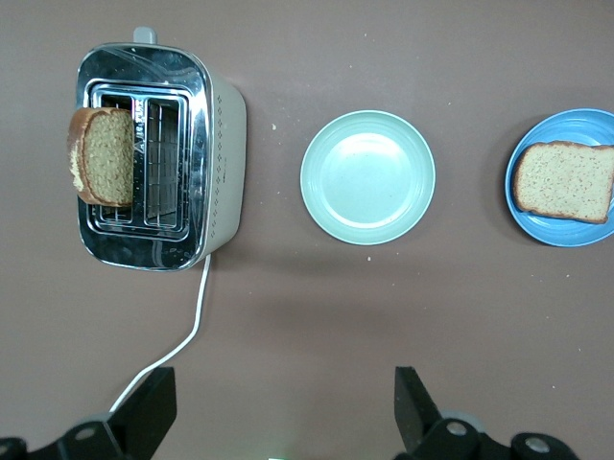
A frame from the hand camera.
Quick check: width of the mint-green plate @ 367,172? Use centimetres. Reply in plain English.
The width across the mint-green plate @ 367,172 works out to 19.8 centimeters.
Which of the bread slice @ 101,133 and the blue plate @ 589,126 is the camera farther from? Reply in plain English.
Out of the bread slice @ 101,133 and the blue plate @ 589,126, the one further from the camera is the blue plate.
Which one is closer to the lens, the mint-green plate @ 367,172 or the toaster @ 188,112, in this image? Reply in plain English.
Looking at the mint-green plate @ 367,172 and the toaster @ 188,112, the camera sits closer to the toaster.
